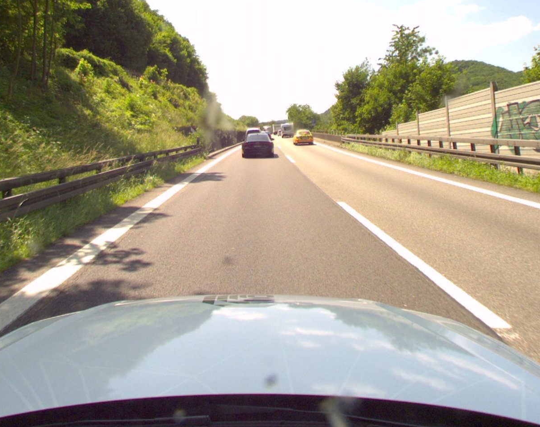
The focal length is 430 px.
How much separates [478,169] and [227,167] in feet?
31.2

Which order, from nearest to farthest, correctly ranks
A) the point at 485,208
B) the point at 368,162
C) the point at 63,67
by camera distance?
the point at 485,208, the point at 368,162, the point at 63,67

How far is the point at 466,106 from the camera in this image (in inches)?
719

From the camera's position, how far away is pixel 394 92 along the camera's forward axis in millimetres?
45677

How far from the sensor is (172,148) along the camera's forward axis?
71.3ft

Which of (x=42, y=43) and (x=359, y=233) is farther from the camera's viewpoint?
(x=42, y=43)

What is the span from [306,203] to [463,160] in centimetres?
845

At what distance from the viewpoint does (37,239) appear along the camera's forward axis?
5.78 m

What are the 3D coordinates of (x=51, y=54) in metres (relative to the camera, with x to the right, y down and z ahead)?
(-12.73, -8.98, 23.10)

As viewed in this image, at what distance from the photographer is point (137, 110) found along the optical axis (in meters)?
22.9

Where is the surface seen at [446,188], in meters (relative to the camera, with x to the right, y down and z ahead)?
(4.45, -0.70, 11.61)

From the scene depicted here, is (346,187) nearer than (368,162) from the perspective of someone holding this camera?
Yes

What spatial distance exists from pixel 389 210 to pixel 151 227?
4453 mm

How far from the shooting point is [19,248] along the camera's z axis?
563 centimetres

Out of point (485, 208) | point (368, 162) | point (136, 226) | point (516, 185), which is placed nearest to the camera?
point (136, 226)

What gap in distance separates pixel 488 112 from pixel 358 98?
3229cm

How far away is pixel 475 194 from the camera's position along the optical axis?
10.7 m

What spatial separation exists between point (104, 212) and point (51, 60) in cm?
1986

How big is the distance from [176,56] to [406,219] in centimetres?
7511

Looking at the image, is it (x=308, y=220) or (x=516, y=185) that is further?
(x=516, y=185)

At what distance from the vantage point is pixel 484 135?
1728 centimetres

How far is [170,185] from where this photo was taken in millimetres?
12645

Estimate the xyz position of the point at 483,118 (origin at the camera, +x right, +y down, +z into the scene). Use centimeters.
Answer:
(813, -363, 1705)
